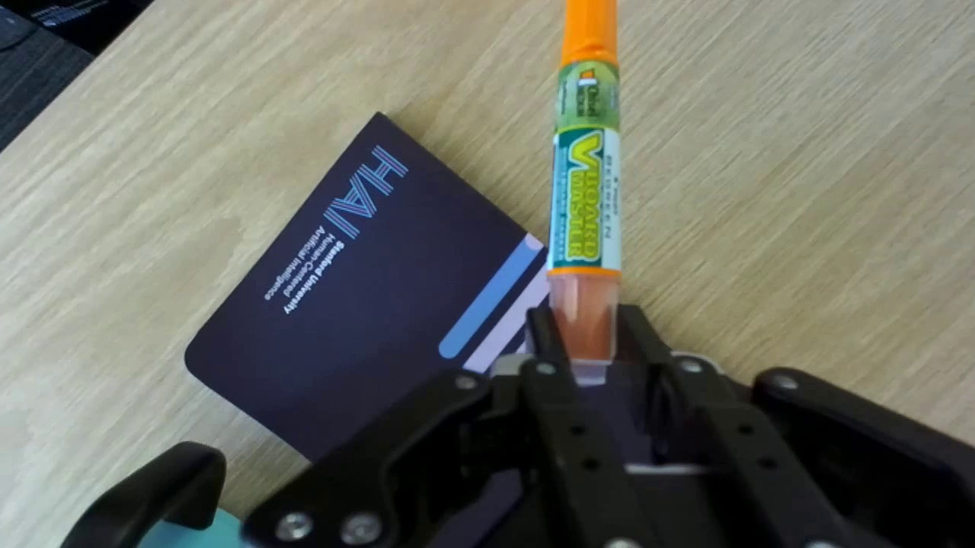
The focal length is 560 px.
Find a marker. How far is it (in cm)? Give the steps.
Location: (583, 237)
Endpoints: (552, 191), (619, 191)
Apparent size = 619 − 552 = 67 px
Real size ≈ 2.0 cm
Distance from the camera = focal length × real size ÷ apparent size = 560 × 2.0 ÷ 67 = 16.7 cm
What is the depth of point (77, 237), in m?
0.24
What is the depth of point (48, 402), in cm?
23.9
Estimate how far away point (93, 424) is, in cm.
24.0
